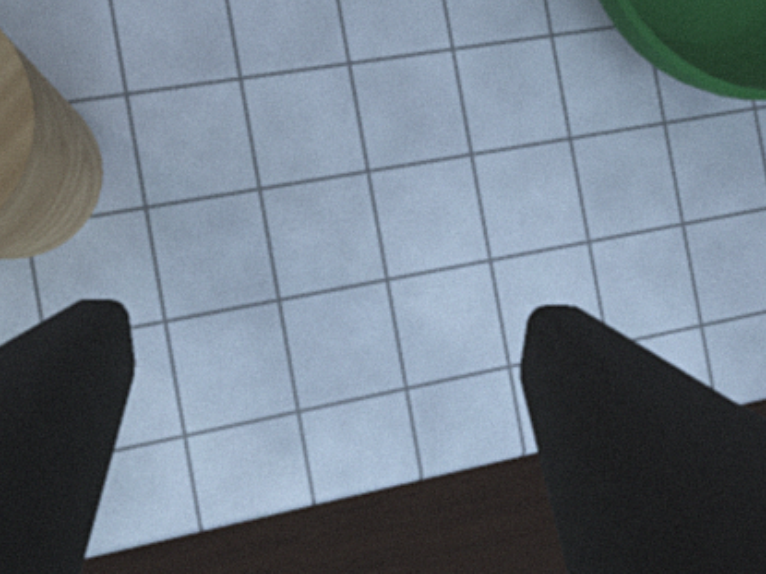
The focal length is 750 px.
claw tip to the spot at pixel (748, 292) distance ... 8.6 in.
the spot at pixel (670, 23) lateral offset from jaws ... Right by 4.5 in.
